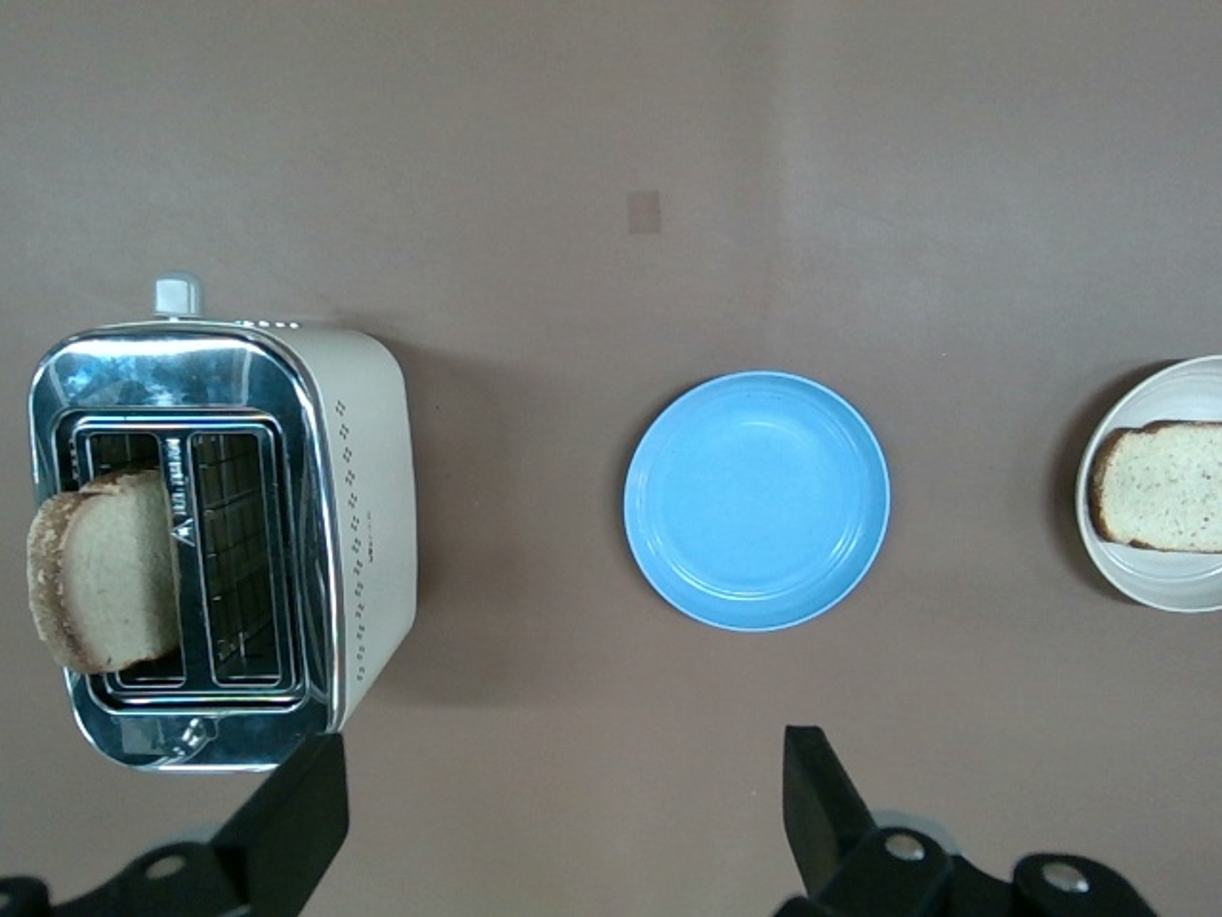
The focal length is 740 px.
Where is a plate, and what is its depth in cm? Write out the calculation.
Position in the image: (757, 495)
Opposite edges: (625, 500), (888, 500)
Size in pixels = 888 - 625 = 263 px
Real size ≈ 19.7 cm
Depth = focal length * real size / size in pixels = 740 * 19.7 / 263 = 55.4 cm
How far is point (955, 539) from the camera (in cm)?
58.0
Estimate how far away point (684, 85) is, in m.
0.520
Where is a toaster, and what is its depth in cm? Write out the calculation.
Position in the image: (273, 428)
Opposite edges: (212, 321), (243, 769)
Size in pixels = sqrt((243 - 212)^2 + (769 - 321)^2) = 449 px
Real size ≈ 24.7 cm
Depth = focal length * real size / size in pixels = 740 * 24.7 / 449 = 40.7 cm
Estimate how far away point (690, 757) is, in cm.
60.9
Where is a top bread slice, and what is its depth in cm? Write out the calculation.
Position in the image: (104, 564)
Opposite edges: (92, 483), (112, 671)
Size in pixels = sqrt((112 - 92)^2 + (671 - 483)^2) = 189 px
Real size ≈ 9.6 cm
Depth = focal length * real size / size in pixels = 740 * 9.6 / 189 = 37.6 cm
